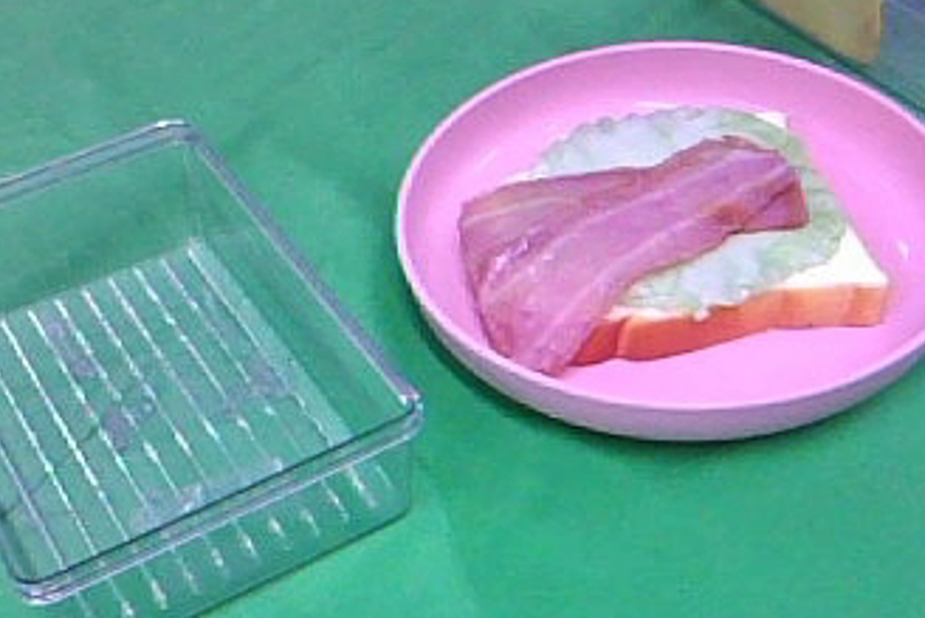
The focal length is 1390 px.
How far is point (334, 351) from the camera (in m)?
0.474
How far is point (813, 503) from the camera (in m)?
0.456
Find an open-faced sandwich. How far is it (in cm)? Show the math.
Position in the image: (675, 229)
Edges: (467, 263), (840, 206)
Span in the image = √((840 − 467)² + (263 − 206)²) = 377 px
Actual span ≈ 13.9 cm
Depth = focal length × actual span / span in the image = 1390 × 13.9 / 377 = 51.2 cm
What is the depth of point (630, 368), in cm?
49.7
